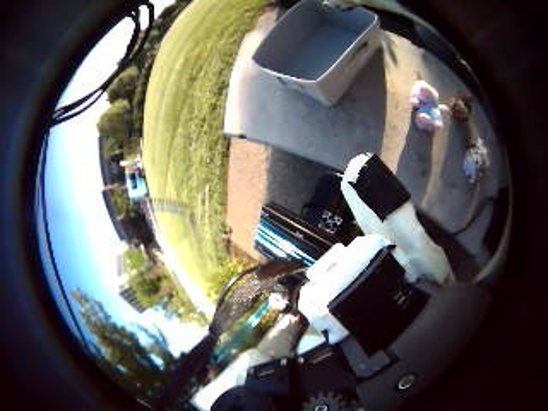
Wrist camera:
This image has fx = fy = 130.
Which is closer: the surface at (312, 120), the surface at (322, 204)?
the surface at (312, 120)
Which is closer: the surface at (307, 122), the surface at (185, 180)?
the surface at (307, 122)
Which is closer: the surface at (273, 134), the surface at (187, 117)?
the surface at (273, 134)
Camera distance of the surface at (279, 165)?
111.7 centimetres
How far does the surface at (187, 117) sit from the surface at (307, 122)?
238.2 centimetres
